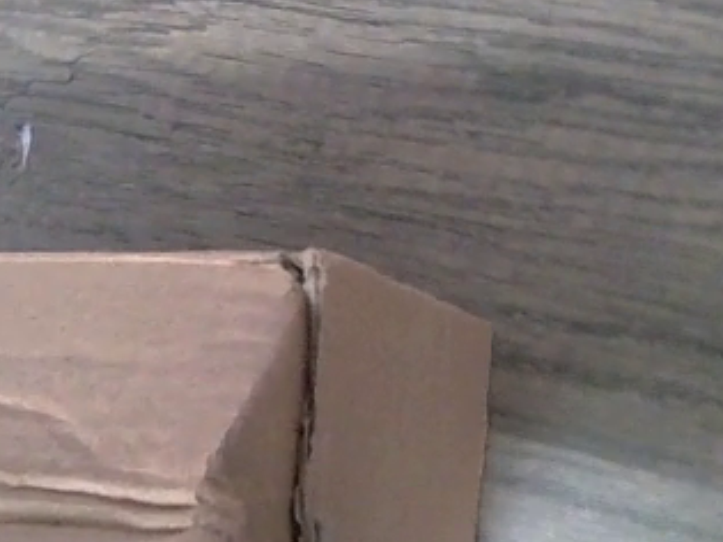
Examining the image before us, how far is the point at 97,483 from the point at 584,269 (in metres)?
0.121

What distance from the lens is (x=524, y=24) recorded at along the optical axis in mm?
190

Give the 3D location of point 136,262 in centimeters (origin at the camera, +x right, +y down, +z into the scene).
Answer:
(-2.7, -0.1, 10.6)

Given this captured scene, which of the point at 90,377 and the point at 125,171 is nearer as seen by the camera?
the point at 90,377

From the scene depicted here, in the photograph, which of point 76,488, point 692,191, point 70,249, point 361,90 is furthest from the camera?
point 70,249

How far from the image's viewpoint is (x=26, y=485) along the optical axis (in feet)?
0.271

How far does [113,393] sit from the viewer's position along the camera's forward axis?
0.296ft

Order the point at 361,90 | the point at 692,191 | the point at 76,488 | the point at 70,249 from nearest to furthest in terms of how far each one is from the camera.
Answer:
the point at 76,488, the point at 692,191, the point at 361,90, the point at 70,249

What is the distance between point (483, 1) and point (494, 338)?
0.235 ft

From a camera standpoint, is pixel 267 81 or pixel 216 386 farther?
pixel 267 81

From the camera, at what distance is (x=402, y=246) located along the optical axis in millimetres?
192

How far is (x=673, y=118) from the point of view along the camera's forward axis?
17.8 cm

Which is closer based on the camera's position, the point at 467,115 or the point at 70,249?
the point at 467,115

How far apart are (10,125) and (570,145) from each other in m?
0.142

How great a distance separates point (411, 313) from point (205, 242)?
0.090m

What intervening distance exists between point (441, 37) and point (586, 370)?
0.252 feet

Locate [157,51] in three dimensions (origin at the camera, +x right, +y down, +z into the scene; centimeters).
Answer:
(-5.0, -5.3, 21.9)

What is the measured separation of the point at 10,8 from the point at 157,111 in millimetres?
56

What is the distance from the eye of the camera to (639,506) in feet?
0.560

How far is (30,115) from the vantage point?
22.9 centimetres

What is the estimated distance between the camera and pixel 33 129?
0.228 metres

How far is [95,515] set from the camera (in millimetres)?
79

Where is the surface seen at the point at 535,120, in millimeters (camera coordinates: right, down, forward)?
(36, -31, 186)
